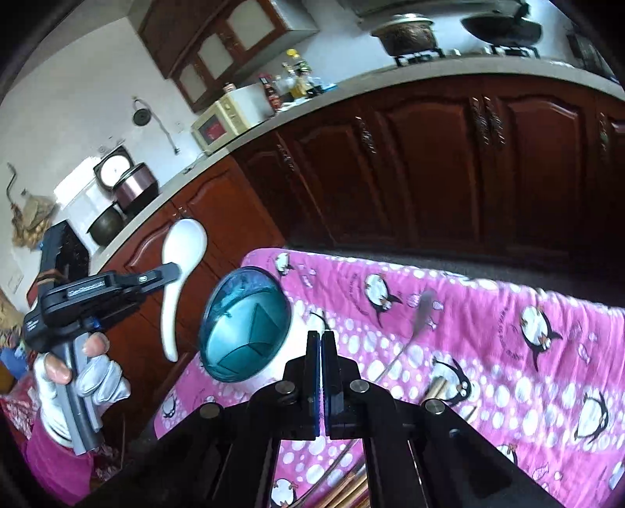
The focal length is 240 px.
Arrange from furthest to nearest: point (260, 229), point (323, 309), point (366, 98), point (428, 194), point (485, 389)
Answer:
1. point (260, 229)
2. point (428, 194)
3. point (366, 98)
4. point (323, 309)
5. point (485, 389)

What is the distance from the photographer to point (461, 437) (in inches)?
2.01

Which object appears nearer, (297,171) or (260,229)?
(297,171)

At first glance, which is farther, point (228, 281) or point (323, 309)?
point (323, 309)

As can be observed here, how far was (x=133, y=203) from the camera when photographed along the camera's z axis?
2.931 feet

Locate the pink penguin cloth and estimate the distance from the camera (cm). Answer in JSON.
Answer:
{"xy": [488, 332], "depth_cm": 19.1}

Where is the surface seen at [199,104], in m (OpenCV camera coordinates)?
(-0.834, -1.250, 1.262)

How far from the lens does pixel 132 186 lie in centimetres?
85.3

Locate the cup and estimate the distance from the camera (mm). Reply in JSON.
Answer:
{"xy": [244, 326], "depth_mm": 283}

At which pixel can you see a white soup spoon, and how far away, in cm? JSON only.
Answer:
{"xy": [185, 244], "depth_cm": 21.0}

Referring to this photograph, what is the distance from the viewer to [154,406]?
99.0 centimetres

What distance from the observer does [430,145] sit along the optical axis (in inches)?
24.58

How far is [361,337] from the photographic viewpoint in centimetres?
29.3

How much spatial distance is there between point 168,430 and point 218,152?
4.057 feet

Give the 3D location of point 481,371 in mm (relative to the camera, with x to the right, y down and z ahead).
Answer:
(171, 96, 192)

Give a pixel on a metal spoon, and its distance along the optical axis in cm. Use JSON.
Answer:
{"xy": [420, 313], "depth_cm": 24.7}

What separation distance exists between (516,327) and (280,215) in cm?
130.7

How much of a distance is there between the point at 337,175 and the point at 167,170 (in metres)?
1.223

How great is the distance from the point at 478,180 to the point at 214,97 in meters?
1.660

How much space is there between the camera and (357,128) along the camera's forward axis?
28.15 inches

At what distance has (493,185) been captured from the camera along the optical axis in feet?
1.905
